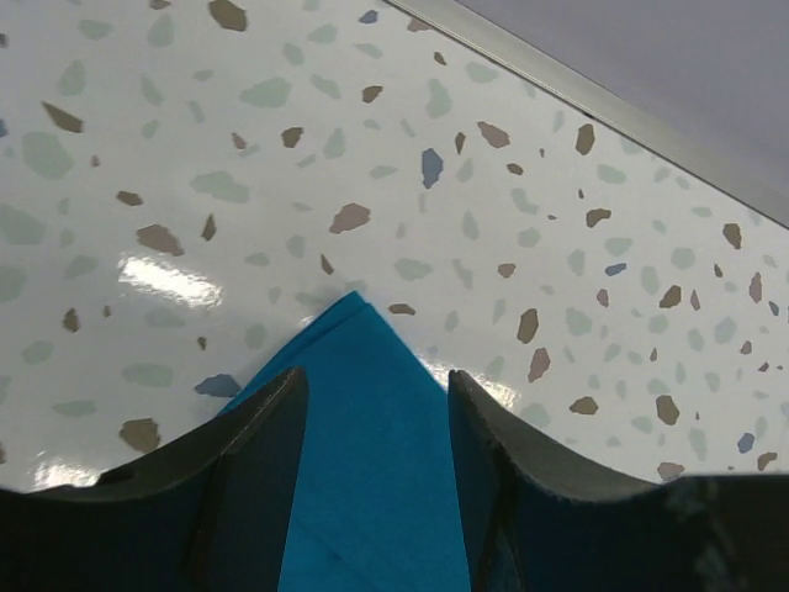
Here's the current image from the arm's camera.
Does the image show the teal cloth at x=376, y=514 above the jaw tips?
no
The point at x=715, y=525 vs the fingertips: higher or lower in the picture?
lower
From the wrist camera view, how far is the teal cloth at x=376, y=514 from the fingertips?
approx. 124 millimeters
